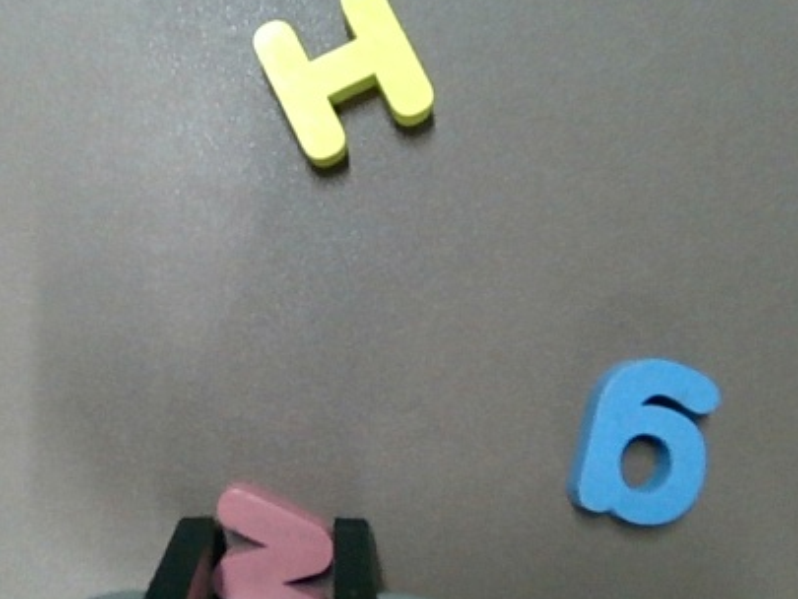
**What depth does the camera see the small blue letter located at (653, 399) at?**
Around 16 cm.

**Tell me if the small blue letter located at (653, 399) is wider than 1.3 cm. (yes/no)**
Yes

